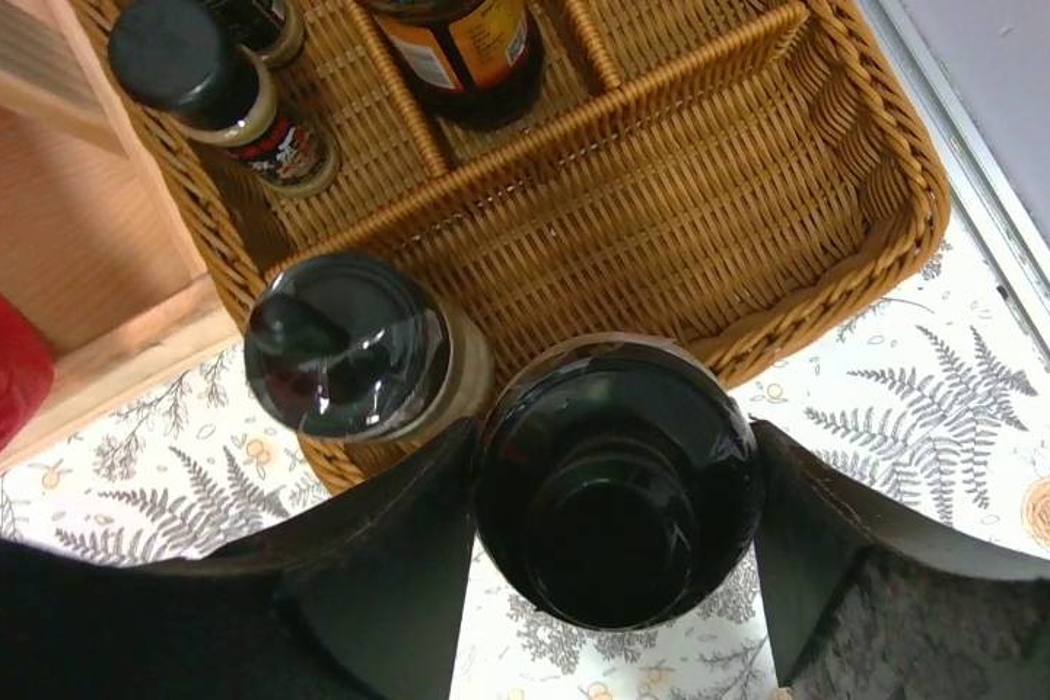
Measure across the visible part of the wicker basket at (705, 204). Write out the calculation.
Real size ≈ 32.5 cm
Opposite edges: (172, 192), (947, 192)
Size in the image = 947 − 172 = 775 px
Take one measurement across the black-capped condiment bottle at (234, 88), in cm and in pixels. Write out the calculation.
Real size ≈ 3.9 cm
Opposite edges: (189, 136), (260, 61)
Size in the image = √((260 − 189)² + (136 − 61)²) = 103 px
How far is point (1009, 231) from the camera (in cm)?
32.4
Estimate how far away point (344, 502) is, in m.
0.094
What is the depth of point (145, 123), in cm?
26.4
